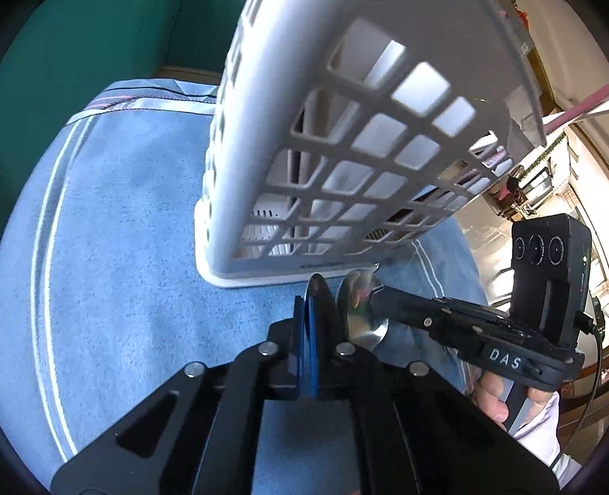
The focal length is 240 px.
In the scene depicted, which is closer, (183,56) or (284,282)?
(284,282)

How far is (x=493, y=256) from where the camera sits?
8.578ft

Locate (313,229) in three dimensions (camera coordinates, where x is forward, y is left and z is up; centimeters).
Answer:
(9.9, -0.4, 0.8)

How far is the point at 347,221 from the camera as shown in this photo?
98 millimetres

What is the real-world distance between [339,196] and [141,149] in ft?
0.525

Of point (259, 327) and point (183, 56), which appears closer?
point (259, 327)

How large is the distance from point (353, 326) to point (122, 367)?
0.133m

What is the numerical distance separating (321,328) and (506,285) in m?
3.512

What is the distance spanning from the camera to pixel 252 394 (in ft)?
0.183

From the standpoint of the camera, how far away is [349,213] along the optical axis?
0.303 ft

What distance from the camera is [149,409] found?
44mm

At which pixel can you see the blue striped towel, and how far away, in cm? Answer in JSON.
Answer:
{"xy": [112, 267], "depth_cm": 10.0}

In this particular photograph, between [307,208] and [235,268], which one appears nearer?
[307,208]

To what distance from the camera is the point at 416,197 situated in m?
0.093

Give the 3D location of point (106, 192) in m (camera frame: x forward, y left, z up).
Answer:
(0.114, 0.131, 0.035)

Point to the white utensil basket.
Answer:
(289, 159)

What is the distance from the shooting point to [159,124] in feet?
0.513

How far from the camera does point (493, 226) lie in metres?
2.814

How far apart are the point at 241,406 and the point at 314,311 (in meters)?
0.058
